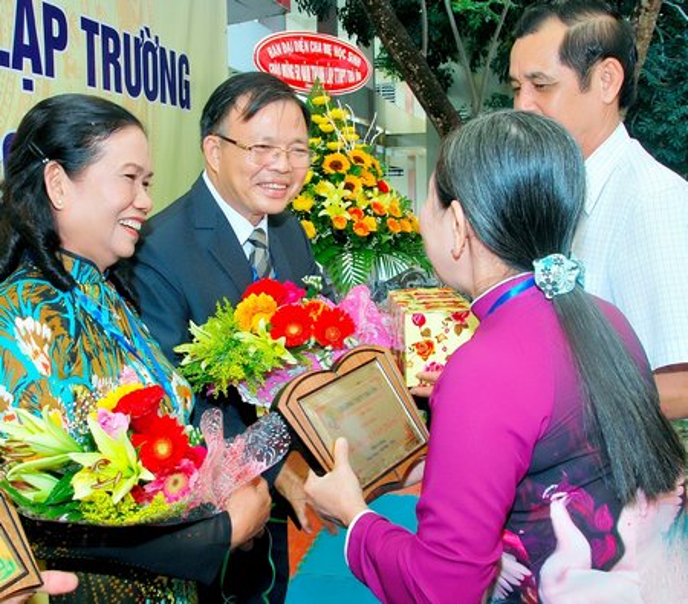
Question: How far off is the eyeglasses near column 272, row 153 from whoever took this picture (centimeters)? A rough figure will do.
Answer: 212

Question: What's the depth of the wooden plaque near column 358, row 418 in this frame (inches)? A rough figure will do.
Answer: 68

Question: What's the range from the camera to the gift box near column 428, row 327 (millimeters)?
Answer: 2100

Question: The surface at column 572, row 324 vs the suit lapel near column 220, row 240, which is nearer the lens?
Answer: surface at column 572, row 324

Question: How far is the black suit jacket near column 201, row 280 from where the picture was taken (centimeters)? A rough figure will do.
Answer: 203

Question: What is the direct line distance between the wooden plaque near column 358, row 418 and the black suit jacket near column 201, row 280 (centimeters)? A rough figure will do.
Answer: 46

